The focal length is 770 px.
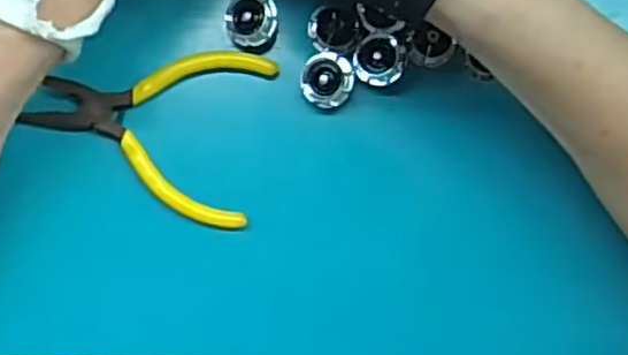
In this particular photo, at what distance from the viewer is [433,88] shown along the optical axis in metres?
0.363

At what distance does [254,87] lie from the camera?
0.373 meters

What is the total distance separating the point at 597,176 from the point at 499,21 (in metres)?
0.090

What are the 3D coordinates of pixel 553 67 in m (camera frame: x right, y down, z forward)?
(0.091, -0.041, 0.288)

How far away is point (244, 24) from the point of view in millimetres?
358

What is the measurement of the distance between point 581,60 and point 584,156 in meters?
0.056

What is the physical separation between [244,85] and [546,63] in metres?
0.148

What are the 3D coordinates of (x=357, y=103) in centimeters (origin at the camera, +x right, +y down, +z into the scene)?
(2.1, -3.6, 36.7)

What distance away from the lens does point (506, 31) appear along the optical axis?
0.286m

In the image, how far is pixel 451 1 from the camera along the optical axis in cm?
28.3

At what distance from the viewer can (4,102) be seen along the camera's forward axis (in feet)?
0.993

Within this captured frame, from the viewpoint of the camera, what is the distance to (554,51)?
28.3 centimetres

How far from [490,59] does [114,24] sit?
187 mm

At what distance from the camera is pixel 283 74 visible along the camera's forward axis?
14.66 inches

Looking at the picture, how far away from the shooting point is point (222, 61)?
0.365 metres

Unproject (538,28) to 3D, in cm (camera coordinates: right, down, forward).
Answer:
(8.3, -5.5, 28.1)
